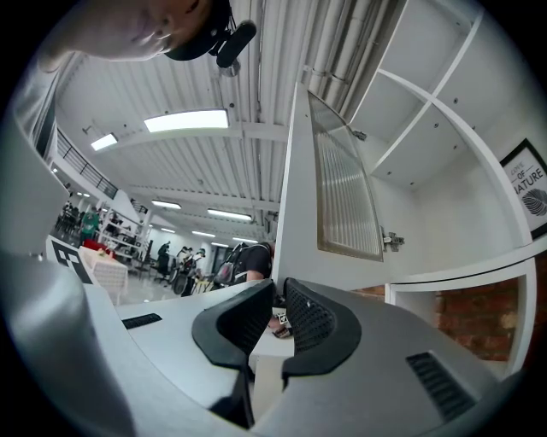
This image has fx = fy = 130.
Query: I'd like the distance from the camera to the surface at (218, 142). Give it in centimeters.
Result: Estimated at 171cm.
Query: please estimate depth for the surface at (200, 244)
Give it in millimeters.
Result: 4047mm.
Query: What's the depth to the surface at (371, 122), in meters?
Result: That's 0.41m.
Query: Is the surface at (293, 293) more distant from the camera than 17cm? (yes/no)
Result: no
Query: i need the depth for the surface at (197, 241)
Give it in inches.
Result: About 160in.
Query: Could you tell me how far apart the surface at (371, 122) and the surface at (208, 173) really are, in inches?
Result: I get 109in.
